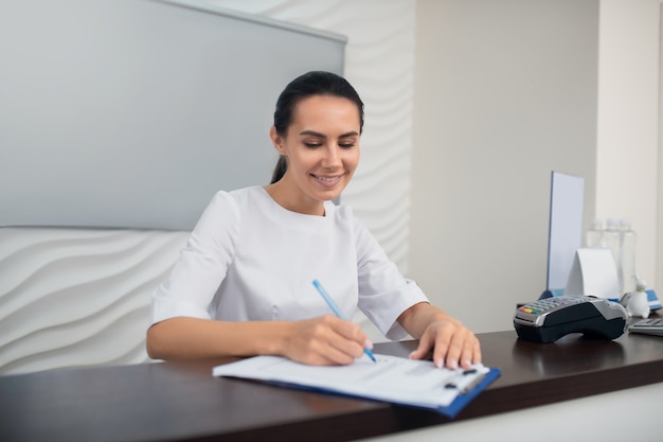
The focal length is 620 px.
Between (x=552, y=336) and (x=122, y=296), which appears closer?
(x=552, y=336)

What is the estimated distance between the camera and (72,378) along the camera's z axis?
2.94 feet

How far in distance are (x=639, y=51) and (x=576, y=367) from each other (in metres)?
2.46

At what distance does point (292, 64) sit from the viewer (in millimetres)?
3191

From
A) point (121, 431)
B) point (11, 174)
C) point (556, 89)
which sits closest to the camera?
point (121, 431)

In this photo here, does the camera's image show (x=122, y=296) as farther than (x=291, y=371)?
Yes

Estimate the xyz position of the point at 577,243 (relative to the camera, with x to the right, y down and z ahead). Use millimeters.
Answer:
(960, 87, 2436)

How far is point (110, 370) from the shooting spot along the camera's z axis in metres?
0.96

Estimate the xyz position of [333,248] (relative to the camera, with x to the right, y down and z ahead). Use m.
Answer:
(0.00, 0.07, 1.56)

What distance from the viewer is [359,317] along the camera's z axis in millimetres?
3441

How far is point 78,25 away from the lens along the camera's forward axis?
258cm

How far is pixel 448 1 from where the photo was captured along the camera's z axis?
351cm

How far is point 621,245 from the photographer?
8.20 feet

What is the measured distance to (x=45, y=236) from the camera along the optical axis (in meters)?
2.53

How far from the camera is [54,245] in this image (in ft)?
8.39

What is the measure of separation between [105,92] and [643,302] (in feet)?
7.29

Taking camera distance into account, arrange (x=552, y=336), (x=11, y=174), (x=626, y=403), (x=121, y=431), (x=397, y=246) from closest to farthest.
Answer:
(x=121, y=431), (x=626, y=403), (x=552, y=336), (x=11, y=174), (x=397, y=246)

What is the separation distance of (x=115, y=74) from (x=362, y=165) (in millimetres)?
1376

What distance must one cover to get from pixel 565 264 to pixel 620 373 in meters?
1.33

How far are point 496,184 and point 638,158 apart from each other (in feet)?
2.23

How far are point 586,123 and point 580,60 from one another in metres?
0.30

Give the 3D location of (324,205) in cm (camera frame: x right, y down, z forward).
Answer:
(-2, -4, 165)

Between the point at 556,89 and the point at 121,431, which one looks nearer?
the point at 121,431
